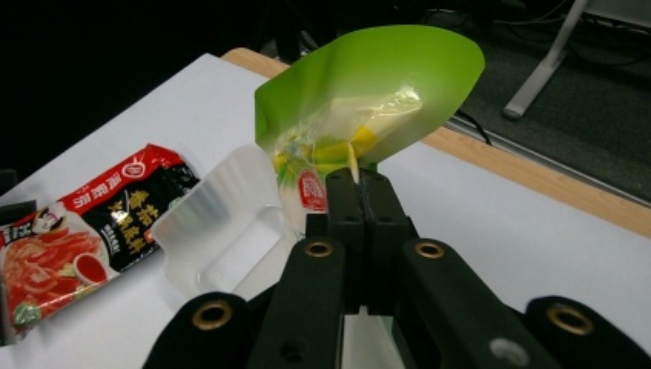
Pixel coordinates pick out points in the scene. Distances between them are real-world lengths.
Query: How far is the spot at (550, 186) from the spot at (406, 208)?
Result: 17.2 centimeters
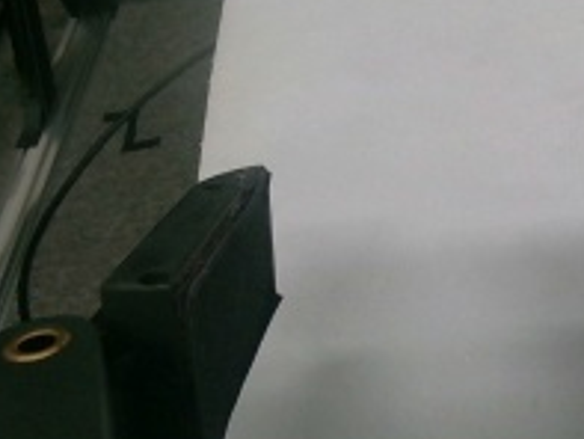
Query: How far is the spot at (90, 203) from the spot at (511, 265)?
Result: 99.7 centimeters
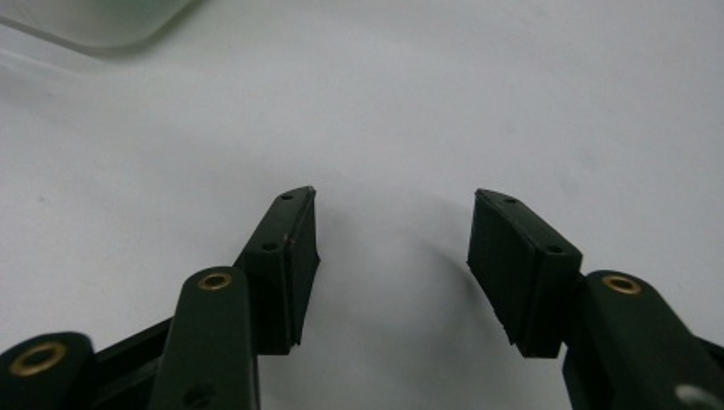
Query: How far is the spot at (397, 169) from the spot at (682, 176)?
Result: 11.5 centimeters
